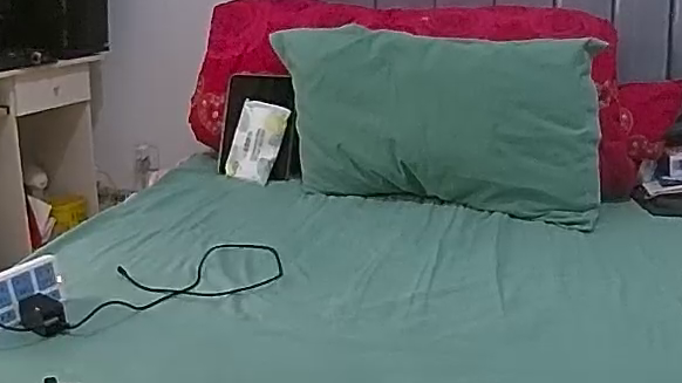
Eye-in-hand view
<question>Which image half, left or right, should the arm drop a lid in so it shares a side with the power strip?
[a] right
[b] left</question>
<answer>[b] left</answer>
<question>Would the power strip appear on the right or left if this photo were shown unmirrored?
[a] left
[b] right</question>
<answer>[a] left</answer>
